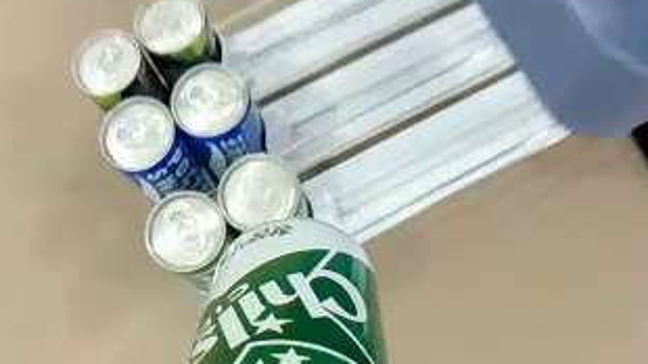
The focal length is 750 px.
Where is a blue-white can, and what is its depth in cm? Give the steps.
Location: (145, 145)
Edge pixels: (126, 172), (182, 136)
Span in the image = √((182 - 126)² + (172 - 136)²) = 67 px
Actual span ≈ 4.4 cm
Distance from the camera = focal length × actual span / span in the image = 750 × 4.4 / 67 = 49.3 cm
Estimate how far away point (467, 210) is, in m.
0.58
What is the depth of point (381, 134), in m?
0.61
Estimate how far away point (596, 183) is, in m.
0.57
